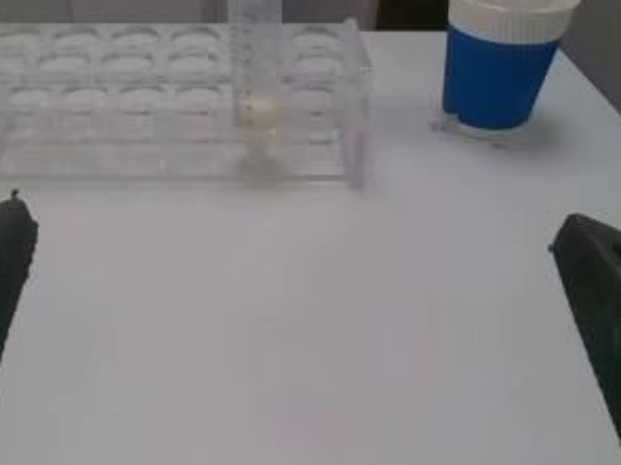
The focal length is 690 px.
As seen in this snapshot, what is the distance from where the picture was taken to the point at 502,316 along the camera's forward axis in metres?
0.34

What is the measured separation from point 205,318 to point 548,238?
196 mm

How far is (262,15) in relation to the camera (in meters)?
0.37

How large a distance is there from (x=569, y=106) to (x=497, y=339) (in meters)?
0.26

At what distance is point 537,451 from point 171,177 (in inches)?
9.92

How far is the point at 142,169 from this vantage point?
41.4 cm

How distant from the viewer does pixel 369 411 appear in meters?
0.28

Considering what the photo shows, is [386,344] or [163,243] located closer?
[386,344]

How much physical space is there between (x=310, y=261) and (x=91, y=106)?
0.15 m

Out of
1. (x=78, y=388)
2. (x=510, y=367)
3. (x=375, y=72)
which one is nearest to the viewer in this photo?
(x=78, y=388)

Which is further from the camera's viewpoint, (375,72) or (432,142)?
(375,72)

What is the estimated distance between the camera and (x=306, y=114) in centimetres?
40.2

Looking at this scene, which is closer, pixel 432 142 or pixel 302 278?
pixel 302 278

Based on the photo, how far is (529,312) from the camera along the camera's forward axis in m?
0.34

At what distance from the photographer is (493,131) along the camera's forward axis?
18.62 inches

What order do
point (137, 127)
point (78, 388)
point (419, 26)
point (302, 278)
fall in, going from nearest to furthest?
point (78, 388)
point (302, 278)
point (137, 127)
point (419, 26)

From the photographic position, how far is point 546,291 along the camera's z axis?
353mm

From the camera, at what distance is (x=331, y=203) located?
40.3 cm

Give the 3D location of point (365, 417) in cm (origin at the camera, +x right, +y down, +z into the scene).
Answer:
(2.2, 7.6, 28.2)

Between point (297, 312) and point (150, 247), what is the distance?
0.298ft

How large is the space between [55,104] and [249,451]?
23.4 cm

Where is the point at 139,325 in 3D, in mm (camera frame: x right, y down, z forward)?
(-80, 44, 314)

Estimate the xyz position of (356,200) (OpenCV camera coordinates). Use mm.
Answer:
(26, -18, 407)
